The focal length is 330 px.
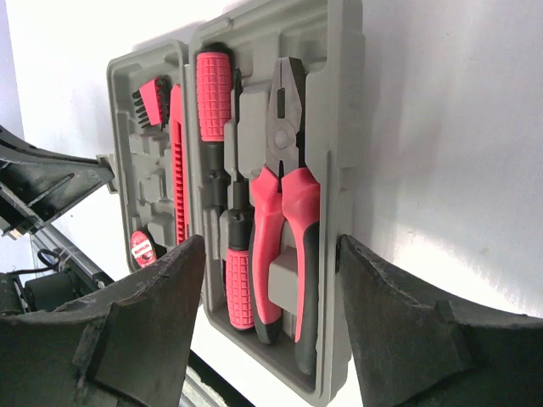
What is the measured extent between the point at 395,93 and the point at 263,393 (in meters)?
0.234

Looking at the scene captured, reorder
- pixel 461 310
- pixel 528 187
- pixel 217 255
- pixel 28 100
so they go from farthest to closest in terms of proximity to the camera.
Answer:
pixel 28 100 > pixel 217 255 > pixel 528 187 > pixel 461 310

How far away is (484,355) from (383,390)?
4.7 centimetres

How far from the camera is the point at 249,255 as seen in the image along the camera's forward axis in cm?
19.3

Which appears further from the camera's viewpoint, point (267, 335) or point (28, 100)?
point (28, 100)

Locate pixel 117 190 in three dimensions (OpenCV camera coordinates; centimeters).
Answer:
(-15.4, -1.3, 32.4)

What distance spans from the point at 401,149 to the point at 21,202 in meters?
0.316

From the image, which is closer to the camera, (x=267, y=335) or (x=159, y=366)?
(x=159, y=366)

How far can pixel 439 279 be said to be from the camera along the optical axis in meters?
0.154

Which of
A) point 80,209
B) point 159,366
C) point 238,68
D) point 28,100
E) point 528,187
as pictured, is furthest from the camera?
point 28,100

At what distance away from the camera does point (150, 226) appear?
0.295m

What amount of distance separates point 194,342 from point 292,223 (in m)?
0.220

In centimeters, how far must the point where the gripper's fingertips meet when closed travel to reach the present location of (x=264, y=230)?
2.7

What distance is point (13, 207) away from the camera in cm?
29.0

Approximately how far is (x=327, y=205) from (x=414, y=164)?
49 millimetres

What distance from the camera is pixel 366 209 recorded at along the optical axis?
0.173 m

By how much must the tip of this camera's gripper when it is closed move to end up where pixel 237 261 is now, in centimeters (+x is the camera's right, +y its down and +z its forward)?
(-2.1, 1.8, 5.2)

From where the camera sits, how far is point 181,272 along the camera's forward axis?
11.0 cm

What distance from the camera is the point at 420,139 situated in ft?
0.492

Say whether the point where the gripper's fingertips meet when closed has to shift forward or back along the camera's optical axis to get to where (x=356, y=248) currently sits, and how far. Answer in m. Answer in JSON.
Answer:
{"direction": "back", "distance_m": 0.026}

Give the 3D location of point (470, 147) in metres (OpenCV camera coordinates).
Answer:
(0.082, -0.024, 0.137)

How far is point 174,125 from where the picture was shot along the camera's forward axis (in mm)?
238

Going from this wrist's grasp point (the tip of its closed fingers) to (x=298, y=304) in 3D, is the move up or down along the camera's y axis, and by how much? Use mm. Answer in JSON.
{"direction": "down", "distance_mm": 32}

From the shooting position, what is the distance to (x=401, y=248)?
16.4cm

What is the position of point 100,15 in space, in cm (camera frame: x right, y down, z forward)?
(-18.0, -19.5, 34.1)

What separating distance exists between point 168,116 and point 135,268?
0.156 metres
